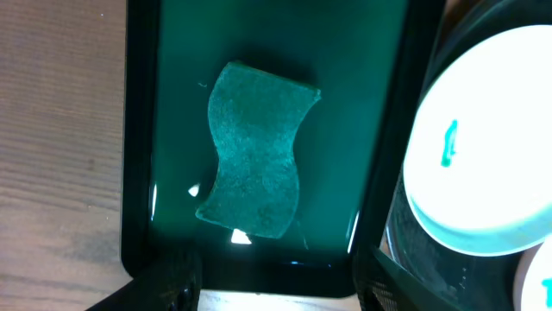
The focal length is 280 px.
what depth is the green sponge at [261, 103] at
Roughly is fine.
Answer: about 18 cm
Q: how far are the fingertips from the rectangular dark green tray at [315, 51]? Roughly is fine.
Answer: about 16 cm
Estimate the vertical offset, in the end effector's frame, from the end-effector axis to the green sponge. Roughly is fine.
Answer: up: 2 cm
Looking at the image, is the green sponge situated on the gripper's left or right?
Answer: left
